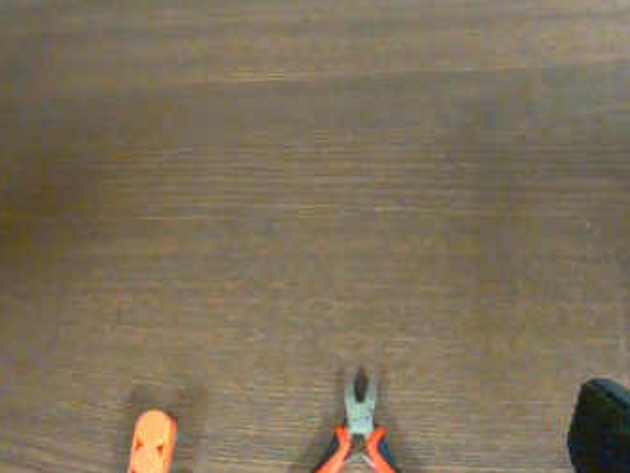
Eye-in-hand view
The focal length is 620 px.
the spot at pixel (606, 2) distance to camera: 16 inches
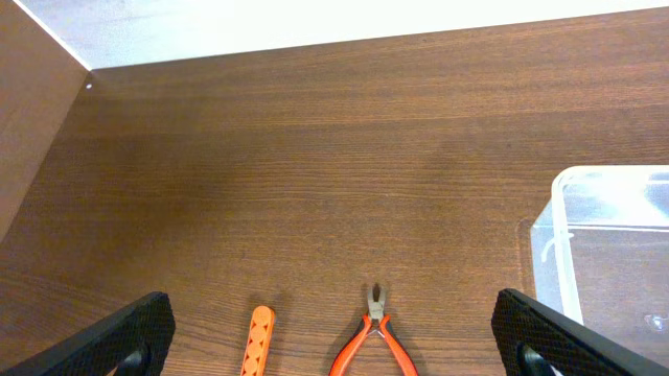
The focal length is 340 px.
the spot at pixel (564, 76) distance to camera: 16 inches
